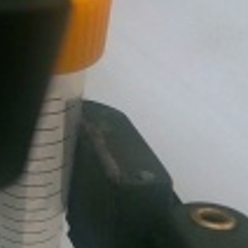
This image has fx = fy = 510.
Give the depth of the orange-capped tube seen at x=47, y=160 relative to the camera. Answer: That's 9.3 centimeters.
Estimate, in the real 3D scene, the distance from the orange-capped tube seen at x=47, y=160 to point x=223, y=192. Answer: Looks like 18.1 centimeters.
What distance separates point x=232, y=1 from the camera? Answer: Its depth is about 39.8 centimeters.
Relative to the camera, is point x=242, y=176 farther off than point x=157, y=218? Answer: yes
